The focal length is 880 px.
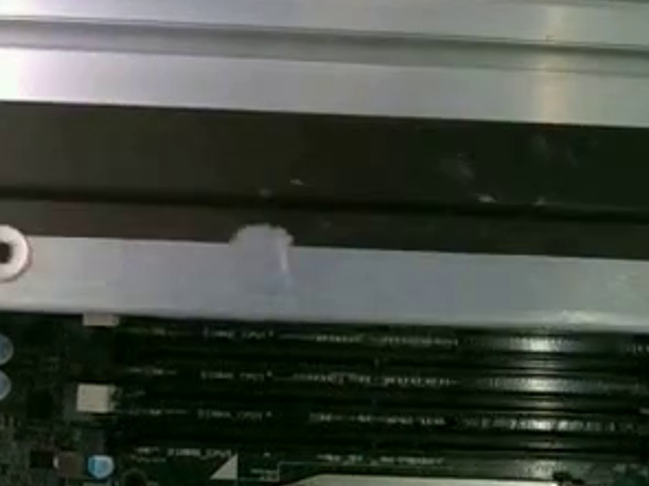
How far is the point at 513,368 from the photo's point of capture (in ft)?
0.760

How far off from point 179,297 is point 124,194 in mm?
10

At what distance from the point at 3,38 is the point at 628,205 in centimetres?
21.0

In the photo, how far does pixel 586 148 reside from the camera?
8.0cm

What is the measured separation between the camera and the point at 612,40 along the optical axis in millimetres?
268

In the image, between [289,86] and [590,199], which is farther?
[289,86]

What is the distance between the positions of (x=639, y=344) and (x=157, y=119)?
188mm

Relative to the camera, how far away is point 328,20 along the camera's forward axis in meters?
0.257

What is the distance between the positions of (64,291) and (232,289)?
15mm

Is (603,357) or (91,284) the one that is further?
(603,357)

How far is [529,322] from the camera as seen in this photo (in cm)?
8.0

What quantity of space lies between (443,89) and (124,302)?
0.197 meters

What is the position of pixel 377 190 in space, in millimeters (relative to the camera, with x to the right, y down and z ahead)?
(4, -5, 78)

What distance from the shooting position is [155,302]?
0.076 m

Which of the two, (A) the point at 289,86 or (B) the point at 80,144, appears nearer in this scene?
(B) the point at 80,144

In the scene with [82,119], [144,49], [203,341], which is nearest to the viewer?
[82,119]

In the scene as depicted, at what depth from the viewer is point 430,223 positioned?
7.9 cm

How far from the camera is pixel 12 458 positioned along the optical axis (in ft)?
0.707

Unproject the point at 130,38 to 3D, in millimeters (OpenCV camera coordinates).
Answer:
(-57, -60, 249)

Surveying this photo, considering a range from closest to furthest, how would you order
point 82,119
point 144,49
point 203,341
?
point 82,119 < point 203,341 < point 144,49

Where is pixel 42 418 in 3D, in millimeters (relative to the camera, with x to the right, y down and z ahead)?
(-72, 45, 217)

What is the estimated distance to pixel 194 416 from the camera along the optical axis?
22.1 centimetres

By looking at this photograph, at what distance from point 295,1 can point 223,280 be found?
19.3 cm
